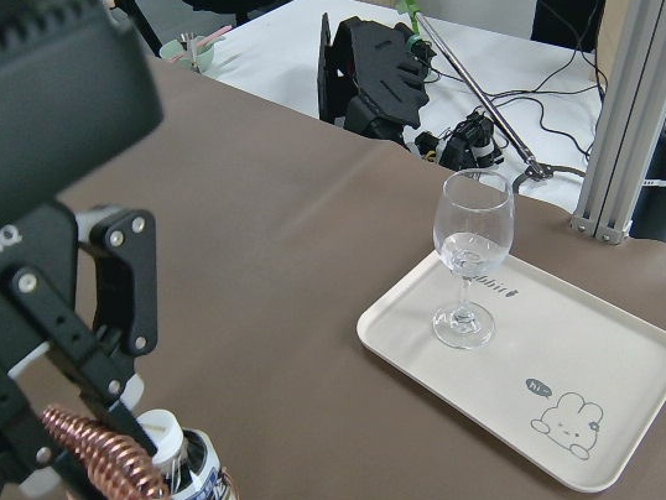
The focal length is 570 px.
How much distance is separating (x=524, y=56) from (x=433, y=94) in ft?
0.94

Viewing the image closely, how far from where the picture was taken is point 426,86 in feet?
4.25

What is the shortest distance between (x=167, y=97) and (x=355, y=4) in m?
0.78

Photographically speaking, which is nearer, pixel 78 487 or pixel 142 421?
pixel 78 487

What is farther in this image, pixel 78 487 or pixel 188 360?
pixel 188 360

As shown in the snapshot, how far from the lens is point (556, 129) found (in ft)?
3.68

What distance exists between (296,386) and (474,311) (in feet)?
0.73

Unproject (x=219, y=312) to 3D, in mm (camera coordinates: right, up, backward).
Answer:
(-139, -77, -707)

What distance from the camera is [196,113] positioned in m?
1.08

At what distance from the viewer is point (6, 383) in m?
0.19

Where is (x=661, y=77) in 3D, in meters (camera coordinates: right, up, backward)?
(0.333, 0.175, -0.570)

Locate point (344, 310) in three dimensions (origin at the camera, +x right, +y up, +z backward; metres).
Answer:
(0.014, -0.072, -0.689)

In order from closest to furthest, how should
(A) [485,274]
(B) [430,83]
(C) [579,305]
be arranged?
(A) [485,274] < (C) [579,305] < (B) [430,83]

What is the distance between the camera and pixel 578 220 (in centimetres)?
73.5

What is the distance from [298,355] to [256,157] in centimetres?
41.4

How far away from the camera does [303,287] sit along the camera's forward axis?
28.46 inches

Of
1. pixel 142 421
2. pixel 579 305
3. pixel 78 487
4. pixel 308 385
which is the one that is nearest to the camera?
pixel 78 487

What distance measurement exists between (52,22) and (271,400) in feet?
1.73

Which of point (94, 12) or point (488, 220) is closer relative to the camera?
point (94, 12)

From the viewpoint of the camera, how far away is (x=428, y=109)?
1.22 metres

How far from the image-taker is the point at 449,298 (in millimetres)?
684

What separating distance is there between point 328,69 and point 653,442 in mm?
812

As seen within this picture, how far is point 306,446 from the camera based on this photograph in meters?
0.57
